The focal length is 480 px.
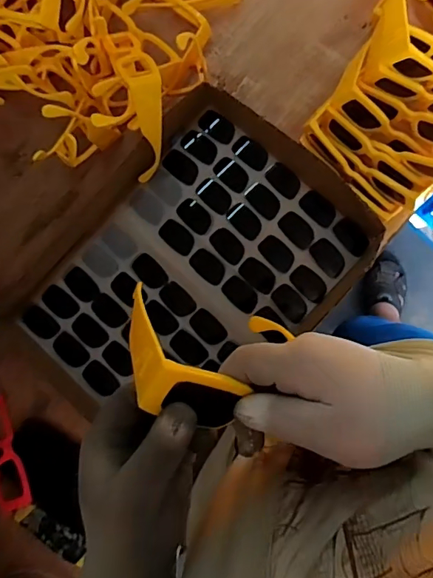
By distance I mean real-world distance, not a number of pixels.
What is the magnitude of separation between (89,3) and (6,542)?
712 millimetres

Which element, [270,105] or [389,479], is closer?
[389,479]

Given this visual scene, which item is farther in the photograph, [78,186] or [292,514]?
[78,186]

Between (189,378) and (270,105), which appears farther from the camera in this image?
(270,105)

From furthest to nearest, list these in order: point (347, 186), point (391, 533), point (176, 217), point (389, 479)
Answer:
point (176, 217), point (347, 186), point (389, 479), point (391, 533)

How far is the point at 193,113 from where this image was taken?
619 mm

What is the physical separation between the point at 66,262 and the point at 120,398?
38.6 centimetres

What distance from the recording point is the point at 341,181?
572 mm

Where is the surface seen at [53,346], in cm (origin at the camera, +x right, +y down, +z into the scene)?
(-21.6, 7.6, 64.1)

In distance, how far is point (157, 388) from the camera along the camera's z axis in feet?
0.938

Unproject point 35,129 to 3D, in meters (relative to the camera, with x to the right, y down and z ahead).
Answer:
(-0.258, -0.228, 0.682)

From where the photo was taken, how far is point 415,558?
0.778 ft

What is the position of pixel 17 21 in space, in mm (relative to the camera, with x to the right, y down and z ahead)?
(-234, -314, 559)

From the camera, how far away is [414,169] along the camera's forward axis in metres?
0.544

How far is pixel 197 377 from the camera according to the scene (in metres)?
0.289

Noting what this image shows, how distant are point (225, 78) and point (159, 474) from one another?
537 millimetres

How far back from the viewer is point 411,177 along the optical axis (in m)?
0.547

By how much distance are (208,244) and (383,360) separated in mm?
375

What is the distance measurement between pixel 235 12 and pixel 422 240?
939mm

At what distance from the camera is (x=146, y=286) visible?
63.5 cm

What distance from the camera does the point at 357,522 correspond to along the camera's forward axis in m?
0.280

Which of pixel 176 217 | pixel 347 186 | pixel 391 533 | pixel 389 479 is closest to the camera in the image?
pixel 391 533

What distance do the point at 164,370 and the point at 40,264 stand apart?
1.388 ft
